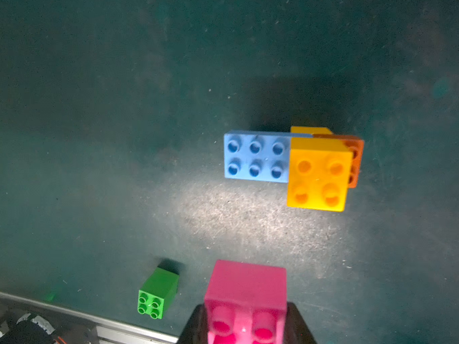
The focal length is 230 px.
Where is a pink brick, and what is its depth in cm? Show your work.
Location: (246, 289)
Endpoints: (206, 308), (284, 318)
Span in the image = √((284 − 206)² + (318 − 308)²) = 79 px
Physical span ≈ 3.0 cm
Depth = focal length × physical span ÷ span in the image = 230 × 3.0 ÷ 79 = 8.7 cm
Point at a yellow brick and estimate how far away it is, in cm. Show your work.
Location: (320, 157)
Endpoints: (289, 170), (349, 176)
Span in the image = √((349 − 289)² + (176 − 170)²) = 60 px
Physical span ≈ 3.1 cm
Depth = focal length × physical span ÷ span in the image = 230 × 3.1 ÷ 60 = 11.9 cm
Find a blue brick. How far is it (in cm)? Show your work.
Location: (255, 151)
Endpoints: (264, 180), (268, 132)
Span in the image = √((268 − 264)² + (180 − 132)²) = 48 px
Physical span ≈ 3.3 cm
Depth = focal length × physical span ÷ span in the image = 230 × 3.3 ÷ 48 = 15.8 cm
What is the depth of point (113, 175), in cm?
26.8
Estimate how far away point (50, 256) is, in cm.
33.5
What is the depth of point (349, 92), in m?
0.192
